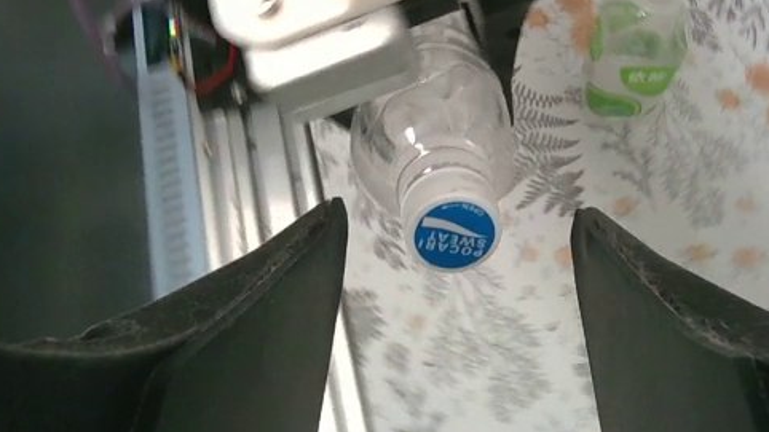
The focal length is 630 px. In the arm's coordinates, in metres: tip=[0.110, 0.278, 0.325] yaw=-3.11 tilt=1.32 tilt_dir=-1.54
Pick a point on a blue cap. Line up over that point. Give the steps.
Blue cap: at (452, 230)
Where the gripper would land: (461, 265)
Error right in the image ≈ -0.003 m
Error up in the image ≈ 0.008 m
Image right, in the arm's axes = (cos(yaw), sin(yaw)) = (cos(-3.11), sin(-3.11)) = (-1.000, -0.032)
Image up, in the arm's axes = (-sin(yaw), cos(yaw)) = (0.032, -1.000)
Move = error right × image right + error up × image up = -0.003 × (-1.000, -0.032) + 0.008 × (0.032, -1.000) = (0.003, -0.008) m
Target = tip + move = (0.110, 0.278) + (0.003, -0.008) = (0.113, 0.270) m
Length of the move = √(0.003² + (-0.008)²) = 0.009 m
Already lined up (within 0.02 m)? 0.009 < 0.02, so yes
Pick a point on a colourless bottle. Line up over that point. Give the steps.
Colourless bottle: at (431, 134)
Where the gripper would land: (461, 265)
Error right in the image ≈ -0.010 m
Error up in the image ≈ 0.042 m
Image right, in the arm's axes = (cos(yaw), sin(yaw)) = (cos(-3.11), sin(-3.11)) = (-1.000, -0.032)
Image up, in the arm's axes = (-sin(yaw), cos(yaw)) = (0.032, -1.000)
Move = error right × image right + error up × image up = -0.010 × (-1.000, -0.032) + 0.042 × (0.032, -1.000) = (0.011, -0.042) m
Target = tip + move = (0.110, 0.278) + (0.011, -0.042) = (0.121, 0.236) m
Length of the move = √(0.011² + (-0.042)²) = 0.043 m
Already lined up (within 0.02 m)? 0.043 ≥ 0.02, so no
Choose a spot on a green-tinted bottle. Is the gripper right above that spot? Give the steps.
Green-tinted bottle: at (634, 61)
Where the gripper would land: (461, 265)
Error right in the image ≈ 0.111 m
Error up in the image ≈ 0.181 m
Image right, in the arm's axes = (cos(yaw), sin(yaw)) = (cos(-3.11), sin(-3.11)) = (-1.000, -0.032)
Image up, in the arm's axes = (-sin(yaw), cos(yaw)) = (0.032, -1.000)
Move = error right × image right + error up × image up = 0.111 × (-1.000, -0.032) + 0.181 × (0.032, -1.000) = (-0.105, -0.185) m
Target = tip + move = (0.110, 0.278) + (-0.105, -0.185) = (0.005, 0.093) m
Length of the move = √((-0.105)² + (-0.185)²) = 0.213 m
Lined up (within 0.02 m)? 0.213 ≥ 0.02, so no
